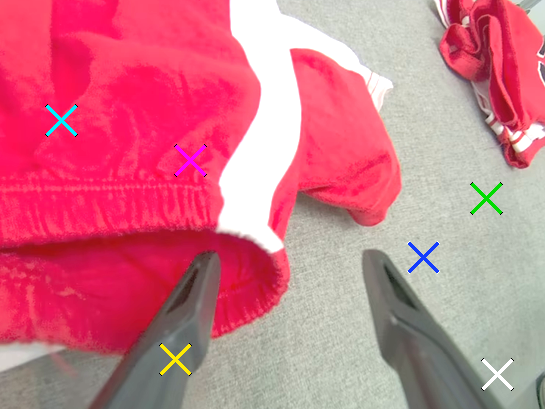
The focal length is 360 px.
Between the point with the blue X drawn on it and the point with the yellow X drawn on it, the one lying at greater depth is the point with the blue X drawn on it.
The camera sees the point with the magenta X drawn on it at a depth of 0.10 m.
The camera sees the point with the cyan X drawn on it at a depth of 0.09 m.
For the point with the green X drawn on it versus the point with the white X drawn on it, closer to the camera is the point with the white X drawn on it.
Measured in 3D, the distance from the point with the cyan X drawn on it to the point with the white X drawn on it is 0.29 m.
